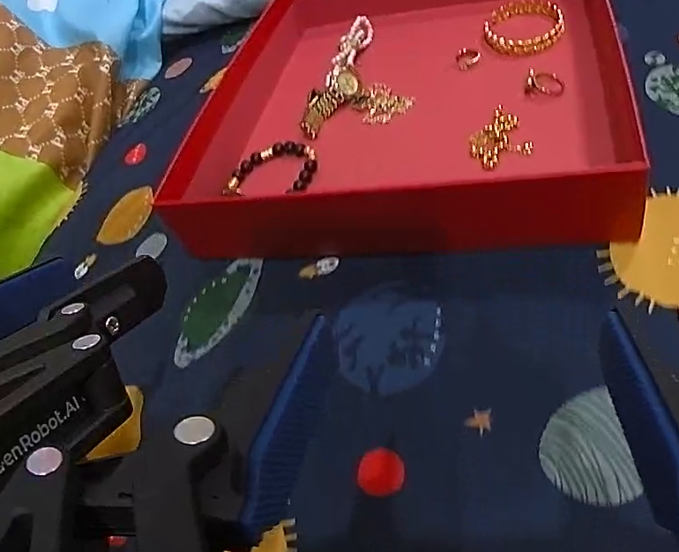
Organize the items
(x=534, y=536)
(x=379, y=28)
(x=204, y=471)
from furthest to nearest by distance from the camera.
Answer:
(x=379, y=28) → (x=534, y=536) → (x=204, y=471)

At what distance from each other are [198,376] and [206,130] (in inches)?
5.71

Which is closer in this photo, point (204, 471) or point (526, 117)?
point (204, 471)

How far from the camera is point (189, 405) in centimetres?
26.2

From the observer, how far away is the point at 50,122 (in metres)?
0.417

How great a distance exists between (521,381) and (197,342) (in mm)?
164

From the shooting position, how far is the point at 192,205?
0.268 m

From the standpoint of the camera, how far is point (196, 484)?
0.245ft

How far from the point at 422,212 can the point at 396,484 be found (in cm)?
11.5

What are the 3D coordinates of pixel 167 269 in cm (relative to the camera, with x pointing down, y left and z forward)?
(-0.1, 10.5, 32.3)

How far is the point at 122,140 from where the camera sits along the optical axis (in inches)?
17.33

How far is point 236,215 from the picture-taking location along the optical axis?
10.51 inches

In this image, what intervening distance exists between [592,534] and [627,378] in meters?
0.114

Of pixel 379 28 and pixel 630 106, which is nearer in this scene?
pixel 630 106

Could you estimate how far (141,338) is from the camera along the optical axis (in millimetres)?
299

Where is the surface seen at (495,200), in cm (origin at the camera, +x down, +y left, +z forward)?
(-3.1, -6.4, 21.6)

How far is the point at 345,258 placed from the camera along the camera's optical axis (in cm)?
27.8

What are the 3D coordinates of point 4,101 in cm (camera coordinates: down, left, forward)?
(-13.4, 31.0, 40.6)

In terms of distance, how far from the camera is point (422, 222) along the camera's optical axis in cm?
24.0

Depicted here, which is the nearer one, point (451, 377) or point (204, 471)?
point (204, 471)

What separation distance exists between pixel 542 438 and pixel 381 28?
0.325 m

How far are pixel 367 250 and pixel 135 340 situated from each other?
5.73 inches

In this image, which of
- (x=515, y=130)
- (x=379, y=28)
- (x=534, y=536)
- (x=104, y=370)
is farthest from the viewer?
(x=379, y=28)
